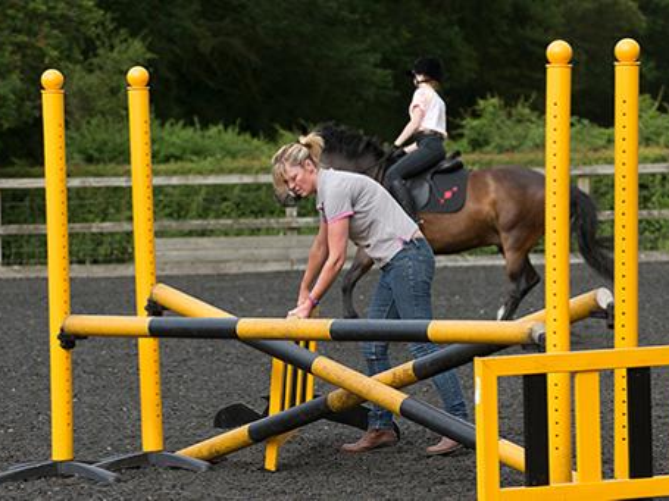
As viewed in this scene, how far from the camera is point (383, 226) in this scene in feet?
39.2

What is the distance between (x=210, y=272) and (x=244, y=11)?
28192 millimetres

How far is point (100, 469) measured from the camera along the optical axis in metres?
11.5

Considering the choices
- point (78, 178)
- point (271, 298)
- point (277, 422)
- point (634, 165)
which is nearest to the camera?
point (634, 165)

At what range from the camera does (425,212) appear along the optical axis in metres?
21.4

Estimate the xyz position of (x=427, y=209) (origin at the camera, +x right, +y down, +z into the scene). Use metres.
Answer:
(0.80, -0.35, 21.41)

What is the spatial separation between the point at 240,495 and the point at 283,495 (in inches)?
7.8

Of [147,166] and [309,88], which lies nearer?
[147,166]

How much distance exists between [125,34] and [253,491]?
131 feet

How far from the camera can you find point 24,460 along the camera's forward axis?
40.9ft

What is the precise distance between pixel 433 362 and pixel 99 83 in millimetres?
33082

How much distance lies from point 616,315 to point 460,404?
270cm

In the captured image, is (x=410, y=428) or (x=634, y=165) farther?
(x=410, y=428)

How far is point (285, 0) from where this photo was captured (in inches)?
2293

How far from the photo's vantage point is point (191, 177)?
101 feet

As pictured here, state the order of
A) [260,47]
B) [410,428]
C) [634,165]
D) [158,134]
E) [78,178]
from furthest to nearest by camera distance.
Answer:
[260,47], [158,134], [78,178], [410,428], [634,165]

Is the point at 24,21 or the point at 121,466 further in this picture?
the point at 24,21

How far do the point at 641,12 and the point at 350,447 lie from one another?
62.8m

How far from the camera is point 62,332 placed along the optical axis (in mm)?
11538

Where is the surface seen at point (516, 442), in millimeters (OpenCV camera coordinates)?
(928, 980, 12676)

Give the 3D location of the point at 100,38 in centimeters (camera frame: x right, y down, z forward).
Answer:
(-471, -427, 5027)

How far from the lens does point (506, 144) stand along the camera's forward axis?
118 ft

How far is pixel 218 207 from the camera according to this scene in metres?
32.7
